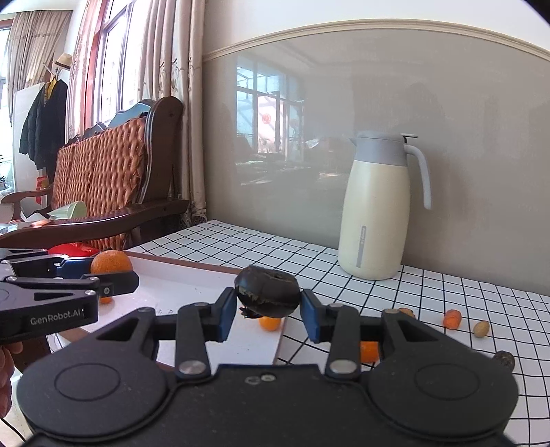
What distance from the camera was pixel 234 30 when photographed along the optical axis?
627 mm

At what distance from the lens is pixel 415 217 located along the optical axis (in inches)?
19.63

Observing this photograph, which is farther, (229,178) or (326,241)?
(229,178)

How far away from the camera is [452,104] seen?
38.2 centimetres

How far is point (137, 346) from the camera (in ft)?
0.202

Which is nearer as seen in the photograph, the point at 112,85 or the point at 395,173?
the point at 395,173

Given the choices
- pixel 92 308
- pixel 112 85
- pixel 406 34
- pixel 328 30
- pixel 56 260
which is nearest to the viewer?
pixel 92 308

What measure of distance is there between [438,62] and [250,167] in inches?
22.58

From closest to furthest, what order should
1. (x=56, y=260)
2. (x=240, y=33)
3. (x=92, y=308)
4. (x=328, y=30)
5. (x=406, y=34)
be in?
1. (x=92, y=308)
2. (x=56, y=260)
3. (x=406, y=34)
4. (x=328, y=30)
5. (x=240, y=33)

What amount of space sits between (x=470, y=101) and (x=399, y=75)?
0.555 ft

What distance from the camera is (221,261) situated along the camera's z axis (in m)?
0.529

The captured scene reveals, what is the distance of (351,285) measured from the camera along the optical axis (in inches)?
17.49

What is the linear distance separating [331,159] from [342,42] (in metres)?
0.303

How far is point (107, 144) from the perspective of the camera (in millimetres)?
843

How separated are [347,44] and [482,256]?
579 millimetres

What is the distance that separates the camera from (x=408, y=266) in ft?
1.737

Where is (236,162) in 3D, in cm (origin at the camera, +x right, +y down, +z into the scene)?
(-9.7, -21.2, 73.9)

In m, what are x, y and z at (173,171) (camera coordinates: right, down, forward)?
(-0.314, -0.202, 0.782)

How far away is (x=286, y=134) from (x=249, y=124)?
0.125 meters

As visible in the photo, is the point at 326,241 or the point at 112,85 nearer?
the point at 326,241

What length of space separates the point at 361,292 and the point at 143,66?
1054 millimetres

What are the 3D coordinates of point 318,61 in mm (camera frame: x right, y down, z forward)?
(121, -424, 520)

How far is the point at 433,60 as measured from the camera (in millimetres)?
370
